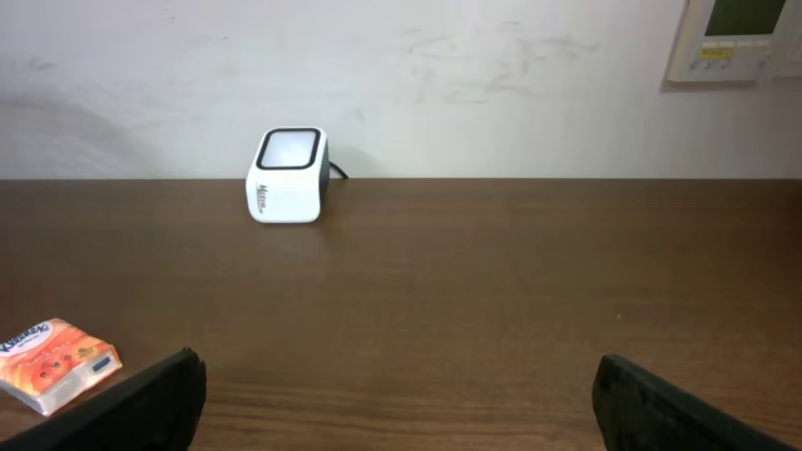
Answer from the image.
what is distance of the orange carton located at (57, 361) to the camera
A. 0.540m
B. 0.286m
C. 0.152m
B

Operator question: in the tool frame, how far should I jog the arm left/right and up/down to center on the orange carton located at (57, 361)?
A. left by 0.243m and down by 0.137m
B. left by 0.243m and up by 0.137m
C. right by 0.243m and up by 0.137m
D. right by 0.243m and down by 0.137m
A

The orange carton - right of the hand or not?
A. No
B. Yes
A

